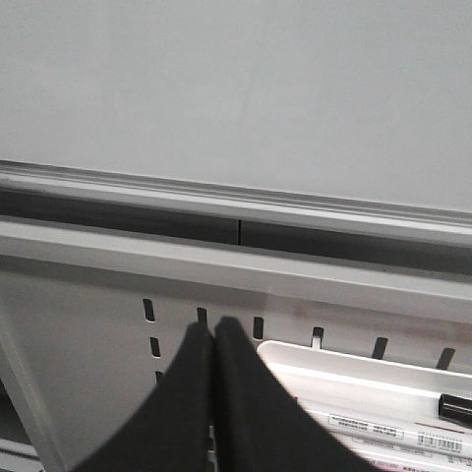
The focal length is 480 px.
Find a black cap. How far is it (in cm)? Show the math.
Position in the image: (467, 411)
Opposite edges: (464, 426), (470, 399)
Apparent size = √((470 - 464)² + (426 - 399)²) = 28 px
Actual size ≈ 1.9 cm
Depth = focal length × actual size / apparent size = 480 × 1.9 / 28 = 32.6 cm
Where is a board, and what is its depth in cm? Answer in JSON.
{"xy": [223, 89], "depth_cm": 24.3}
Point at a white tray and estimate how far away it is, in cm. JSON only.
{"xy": [341, 370], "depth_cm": 34.6}
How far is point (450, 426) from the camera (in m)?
0.31
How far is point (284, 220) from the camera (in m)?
0.28
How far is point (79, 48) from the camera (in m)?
0.25
